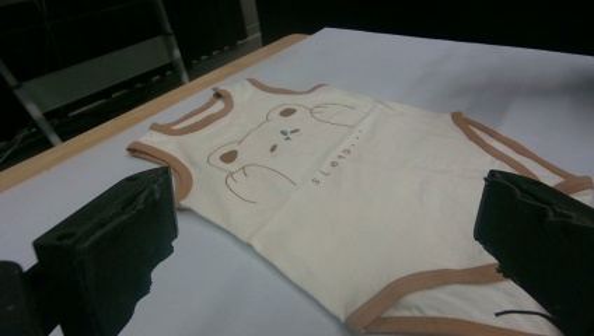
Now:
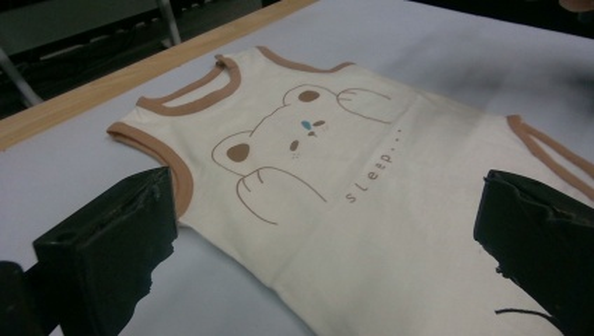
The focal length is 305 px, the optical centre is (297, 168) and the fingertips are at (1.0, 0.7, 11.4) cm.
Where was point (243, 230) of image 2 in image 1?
[229, 208]
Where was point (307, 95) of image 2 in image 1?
[286, 112]
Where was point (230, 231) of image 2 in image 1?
[219, 209]
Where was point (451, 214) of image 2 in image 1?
[396, 187]
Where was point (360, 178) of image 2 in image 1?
[324, 166]
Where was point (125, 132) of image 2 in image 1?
[140, 148]
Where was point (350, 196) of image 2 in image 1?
[315, 180]
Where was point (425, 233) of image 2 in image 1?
[372, 201]
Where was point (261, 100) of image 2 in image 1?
[249, 118]
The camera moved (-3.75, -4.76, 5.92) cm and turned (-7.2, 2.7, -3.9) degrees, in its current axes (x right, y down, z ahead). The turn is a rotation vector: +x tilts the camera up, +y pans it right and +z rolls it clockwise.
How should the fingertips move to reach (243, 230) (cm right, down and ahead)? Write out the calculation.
Same point in image 1: (229, 208)
Lens distortion: small
Without the rotation = (229, 208) rotated by (7.2, -2.7, 3.9) degrees = (213, 164)
Shift in y = 164 − 230 = -66 px
Pixels from centre = 164 − 168 = -4 px
Depth = (focal length × move down − pixels from centre × move ahead) ÷ shift = (305 × (-4.76) − (-4) × 5.92) ÷ (-66) = (-1451.8 − (-23.68)) ÷ (-66) = -1428.12 ÷ (-66) = 21.6 cm
Right of the camera = (x − centre x) × depth ÷ focal length = (243 − 297) × 21.6 ÷ 305 = -3.8 cm
Down from the camera = (y − centre y) × depth ÷ focal length = (230 − 168) × 21.6 ÷ 305 = 4.4 cm
Offset = (right, down, depth) − fingertips = (-3.8, 4.4, 21.6) − (1.0, 0.7, 11.4) = (-4.8, 3.7, 10.2) cm
If I closed now, would that point be between the fingertips? no
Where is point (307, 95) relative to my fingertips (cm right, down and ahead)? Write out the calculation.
Same point in image 1: (286, 112)
Lens distortion: small
Without the rotation = (286, 112) rotated by (7.2, -2.7, 3.9) degrees = (276, 70)
Shift in x = 276 − 307 = -31 px
Pixels from centre = 276 − 297 = -21 px
Depth = (focal length × move right − pixels from centre × move ahead) ÷ shift = (305 × (-3.75) − (-21) × 5.92) ÷ (-31) = (-1143.75 − (-124.32)) ÷ (-31) = -1019.43 ÷ (-31) = 32.9 cm
Right of the camera = (x − centre x) × depth ÷ focal length = (307 − 297) × 32.9 ÷ 305 = 1.1 cm
Down from the camera = (y − centre y) × depth ÷ focal length = (95 − 168) × 32.9 ÷ 305 = -7.9 cm
Offset = (right, down, depth) − fingertips = (1.1, -7.9, 32.9) − (1.0, 0.7, 11.4) = (0.1, -8.6, 21.5) cm
If I closed now, would that point be between the fingertips? no
